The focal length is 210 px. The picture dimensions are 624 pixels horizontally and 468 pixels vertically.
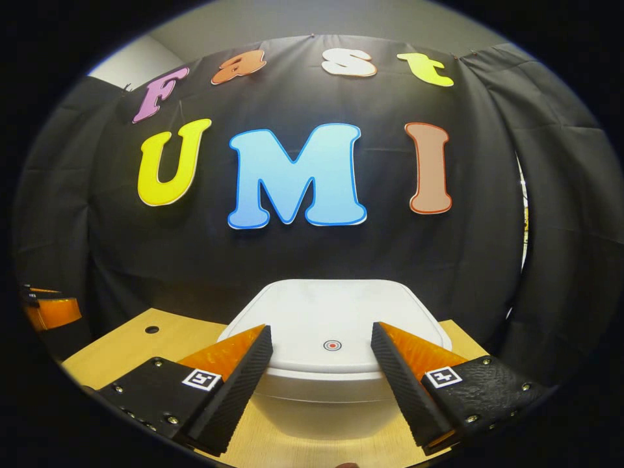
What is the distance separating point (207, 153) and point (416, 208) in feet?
1.95

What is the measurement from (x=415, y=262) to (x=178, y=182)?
2.327 ft

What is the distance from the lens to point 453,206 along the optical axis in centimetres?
48.9

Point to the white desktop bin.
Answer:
(325, 396)

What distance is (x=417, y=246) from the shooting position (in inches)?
19.93

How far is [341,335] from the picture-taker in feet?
0.52

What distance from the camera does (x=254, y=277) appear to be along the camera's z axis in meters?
0.52

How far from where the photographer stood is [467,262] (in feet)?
1.64

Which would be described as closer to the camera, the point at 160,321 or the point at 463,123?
the point at 463,123

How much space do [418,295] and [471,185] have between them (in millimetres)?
412

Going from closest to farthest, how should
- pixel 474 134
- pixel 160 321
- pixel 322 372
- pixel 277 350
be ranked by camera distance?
pixel 322 372 → pixel 277 350 → pixel 474 134 → pixel 160 321

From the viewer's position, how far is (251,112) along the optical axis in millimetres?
478

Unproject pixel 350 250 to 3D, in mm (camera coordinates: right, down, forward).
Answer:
(94, 46, 505)

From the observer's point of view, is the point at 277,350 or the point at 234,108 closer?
the point at 277,350

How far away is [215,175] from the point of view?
49.8 cm

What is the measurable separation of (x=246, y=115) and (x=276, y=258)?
46.1 centimetres

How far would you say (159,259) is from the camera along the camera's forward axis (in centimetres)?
53.5

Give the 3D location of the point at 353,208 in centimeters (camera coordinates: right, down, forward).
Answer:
(9.6, -6.8, 47.5)
